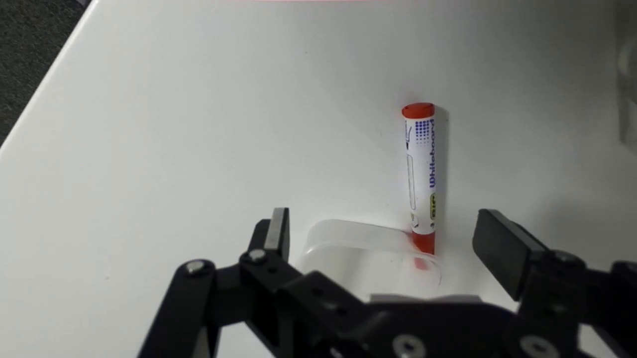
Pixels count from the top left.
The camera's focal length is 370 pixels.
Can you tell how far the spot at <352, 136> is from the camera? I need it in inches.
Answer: 10.2 inches or so.
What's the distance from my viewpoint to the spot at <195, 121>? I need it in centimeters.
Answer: Around 24.5 centimeters.
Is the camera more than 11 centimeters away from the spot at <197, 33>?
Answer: yes
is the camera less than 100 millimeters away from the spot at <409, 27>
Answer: no
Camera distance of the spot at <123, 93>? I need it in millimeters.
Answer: It's roughly 235 millimeters from the lens.
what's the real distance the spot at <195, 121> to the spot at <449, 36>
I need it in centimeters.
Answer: 17.7 centimeters or so.
